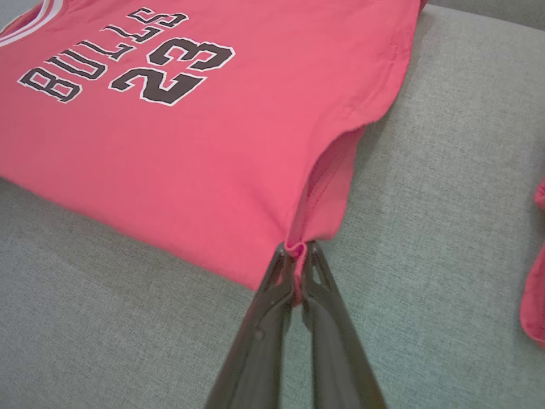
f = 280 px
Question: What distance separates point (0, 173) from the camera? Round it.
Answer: The depth is 21 centimeters.

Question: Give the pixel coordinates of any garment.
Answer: (186, 142)

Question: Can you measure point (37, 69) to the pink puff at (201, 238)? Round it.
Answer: No pink puff in view, so I can't say.

